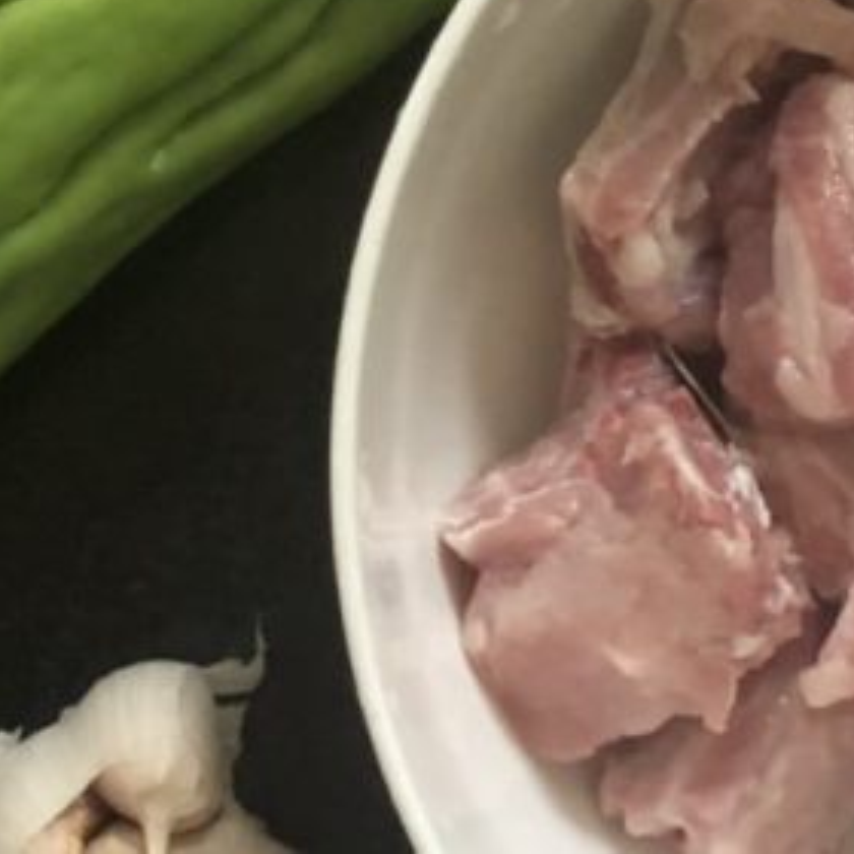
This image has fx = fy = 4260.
Give me the depth of the pink raw meat at [620, 565]. Estimated at 20.9 inches.
Compute the norm of the vector from the point at [211, 361] to the pink raw meat at [620, 565]. Around 3.6 inches, point to point.
In this picture, how far from the camera is the point at [410, 367]? That's 20.7 inches.
